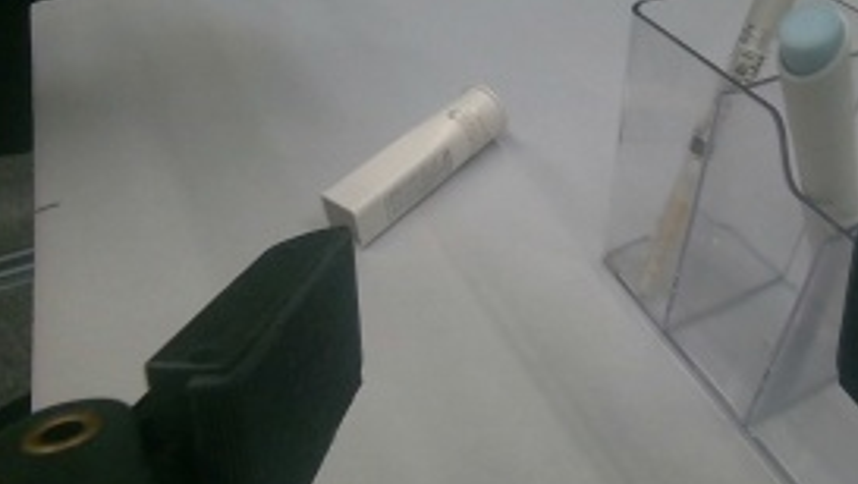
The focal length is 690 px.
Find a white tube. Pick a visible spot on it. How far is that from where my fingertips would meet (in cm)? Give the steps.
Where the fingertips would meet: pixel (578, 262), depth: about 11.2 cm
White tube: pixel (378, 193), depth: about 25.8 cm
Forward = object depth - fingertip depth = 25.8 - 11.2 = 14.6 cm
Right of the fingertips: about -6.4 cm
Down from the fingertips: about -1.8 cm
Straight-line distance = sqrt(forward^2 + right^2 + down^2) = sqrt(14.6^2 + (-6.4)^2 + (-1.8)^2) = 16.0 cm
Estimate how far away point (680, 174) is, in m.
0.192
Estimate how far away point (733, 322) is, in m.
0.192
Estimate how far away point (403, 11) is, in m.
0.408
